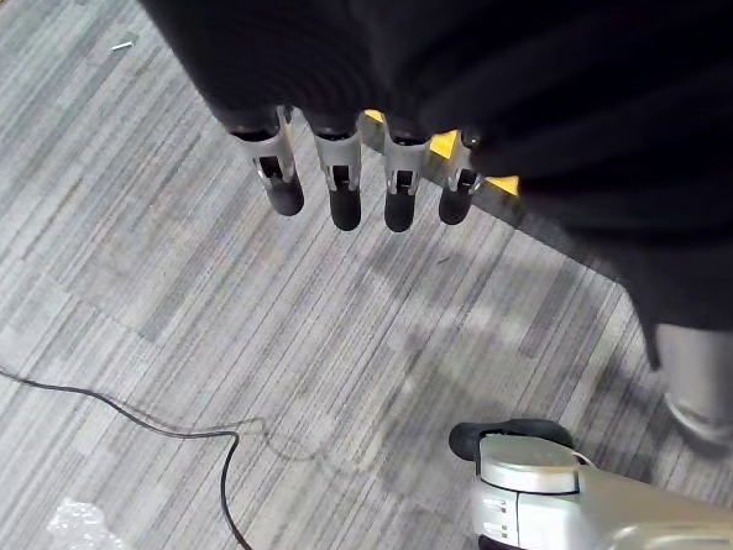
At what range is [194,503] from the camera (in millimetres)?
548

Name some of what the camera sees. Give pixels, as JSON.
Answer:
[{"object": "floor", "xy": [163, 298]}]

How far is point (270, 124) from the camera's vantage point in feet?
0.358

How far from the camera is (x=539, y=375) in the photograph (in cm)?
56.1

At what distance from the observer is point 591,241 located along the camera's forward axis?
7.2 centimetres

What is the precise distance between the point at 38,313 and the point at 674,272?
811 millimetres

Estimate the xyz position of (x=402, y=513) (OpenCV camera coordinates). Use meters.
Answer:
(0.052, 0.344, 0.533)

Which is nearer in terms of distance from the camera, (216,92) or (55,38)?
(216,92)

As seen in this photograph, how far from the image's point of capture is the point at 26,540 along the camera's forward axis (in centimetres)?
54.7

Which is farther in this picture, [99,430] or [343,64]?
[99,430]

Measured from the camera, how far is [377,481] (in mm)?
545

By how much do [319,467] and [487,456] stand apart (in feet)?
0.951

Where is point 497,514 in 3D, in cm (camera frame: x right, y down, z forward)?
(11.5, 21.1, 32.3)

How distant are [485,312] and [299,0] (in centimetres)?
57.5

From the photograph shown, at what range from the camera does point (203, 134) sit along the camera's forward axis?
0.688 metres

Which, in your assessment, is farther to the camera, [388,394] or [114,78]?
[114,78]

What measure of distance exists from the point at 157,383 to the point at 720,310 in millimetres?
673

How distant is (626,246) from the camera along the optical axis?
2.67 inches
